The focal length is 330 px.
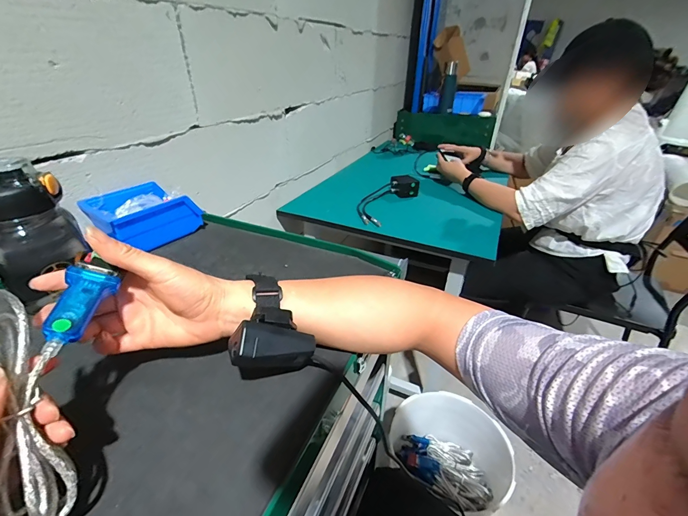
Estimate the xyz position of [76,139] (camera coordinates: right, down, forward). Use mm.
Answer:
(-393, -173, 484)

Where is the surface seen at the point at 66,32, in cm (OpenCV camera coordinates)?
(-37.4, -30.3, 44.5)

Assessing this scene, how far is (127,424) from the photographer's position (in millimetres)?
281

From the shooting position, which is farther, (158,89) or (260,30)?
(260,30)

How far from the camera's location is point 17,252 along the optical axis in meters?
0.36

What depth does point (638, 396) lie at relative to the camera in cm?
20.5

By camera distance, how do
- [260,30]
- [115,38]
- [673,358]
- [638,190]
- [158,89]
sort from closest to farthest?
[673,358] → [115,38] → [158,89] → [260,30] → [638,190]

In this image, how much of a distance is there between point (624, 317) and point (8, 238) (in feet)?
4.84

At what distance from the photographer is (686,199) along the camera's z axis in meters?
1.85

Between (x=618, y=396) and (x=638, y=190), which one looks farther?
(x=638, y=190)

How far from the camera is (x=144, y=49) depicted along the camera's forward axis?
1.783ft

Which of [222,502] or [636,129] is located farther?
[636,129]

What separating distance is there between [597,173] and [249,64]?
3.005ft

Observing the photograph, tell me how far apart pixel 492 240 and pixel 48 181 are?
84.7 cm

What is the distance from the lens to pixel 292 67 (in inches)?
36.09

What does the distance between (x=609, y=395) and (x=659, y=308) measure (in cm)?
121.9

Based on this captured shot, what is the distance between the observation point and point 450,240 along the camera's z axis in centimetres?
83.2

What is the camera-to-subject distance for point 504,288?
1173 mm

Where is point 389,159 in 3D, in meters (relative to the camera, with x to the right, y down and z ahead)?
(0.210, -0.454, 1.517)

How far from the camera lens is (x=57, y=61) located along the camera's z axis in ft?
1.46

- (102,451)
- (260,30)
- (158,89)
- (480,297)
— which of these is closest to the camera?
(102,451)

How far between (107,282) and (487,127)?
67.37 inches

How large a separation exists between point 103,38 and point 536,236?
3.989 ft
